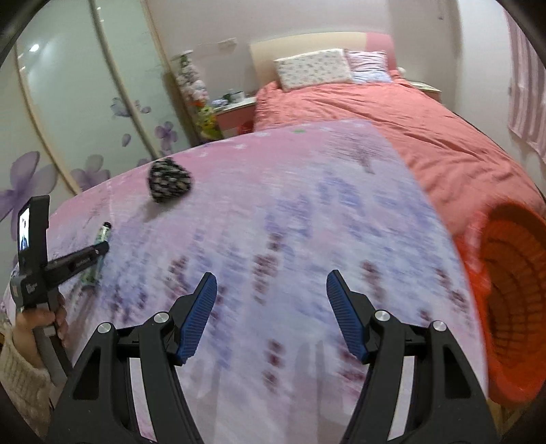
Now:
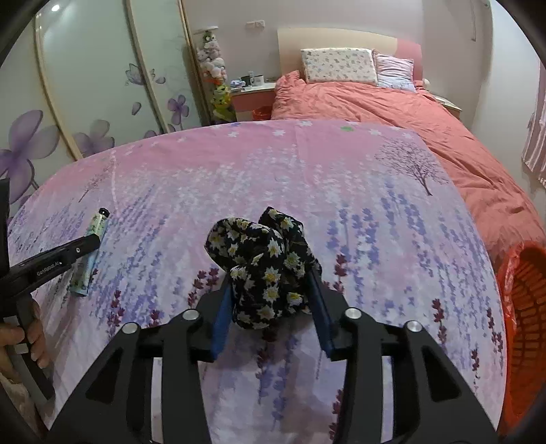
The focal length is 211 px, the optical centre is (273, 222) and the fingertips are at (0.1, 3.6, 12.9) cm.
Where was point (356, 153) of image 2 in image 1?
[302, 150]
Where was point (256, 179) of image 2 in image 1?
[218, 188]
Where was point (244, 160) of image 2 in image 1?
[211, 174]
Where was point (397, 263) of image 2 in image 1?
[327, 235]
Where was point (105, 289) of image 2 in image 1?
[108, 287]
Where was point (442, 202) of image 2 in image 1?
[384, 177]
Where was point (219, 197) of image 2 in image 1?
[189, 206]
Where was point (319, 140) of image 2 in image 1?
[273, 146]
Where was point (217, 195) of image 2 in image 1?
[188, 204]
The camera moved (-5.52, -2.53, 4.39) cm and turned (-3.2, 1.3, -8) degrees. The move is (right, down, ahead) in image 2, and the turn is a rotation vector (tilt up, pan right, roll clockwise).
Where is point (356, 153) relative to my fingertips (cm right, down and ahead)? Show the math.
Match in image 1: (302, 150)
Lens distortion: too large to triangulate
Estimated depth ≈ 24.8 cm
Right of the camera ≈ 10.8 cm
Down from the camera ≈ -8.9 cm
Offset = (right, down, depth) − fingertips = (10.8, -8.9, 24.8) − (0.1, 3.6, 12.9) = (10.7, -12.5, 11.9) cm
If I closed now, would that point be between the fingertips? no
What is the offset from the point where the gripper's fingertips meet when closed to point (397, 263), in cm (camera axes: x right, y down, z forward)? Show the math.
Match in image 1: (327, 235)
Lens distortion: too large to triangulate
Estimated depth ≈ 14.4 cm
Right of the camera ≈ 9.8 cm
Down from the camera ≈ 3.2 cm
Offset = (right, down, depth) − fingertips = (9.8, 3.2, 14.4) − (0.1, 3.6, 12.9) = (9.7, -0.4, 1.5) cm
If I closed now, would that point be between the fingertips? no
